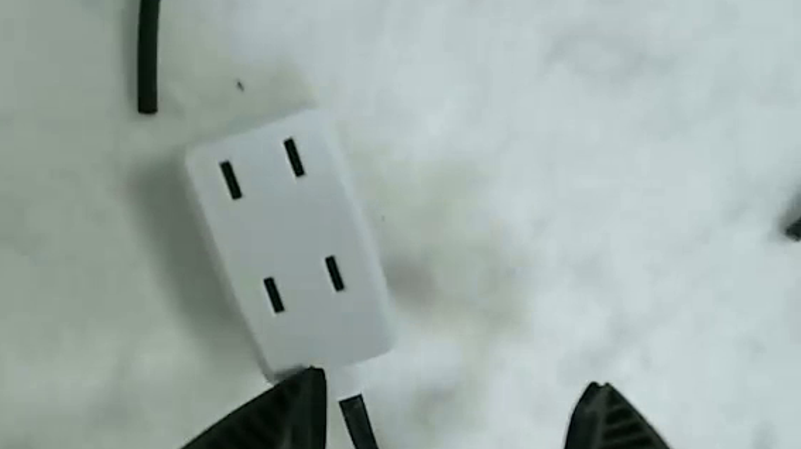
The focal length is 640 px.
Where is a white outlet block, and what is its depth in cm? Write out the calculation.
Pixel: (291, 242)
Edges: (251, 130), (333, 364)
Size in pixels = √((333 − 251)² + (364 − 130)²) = 248 px
Real size ≈ 4.5 cm
Distance = focal length × real size ÷ size in pixels = 640 × 4.5 ÷ 248 = 11.6 cm
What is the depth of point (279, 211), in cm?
11.5
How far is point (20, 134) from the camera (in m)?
0.13
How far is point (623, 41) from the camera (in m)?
0.13
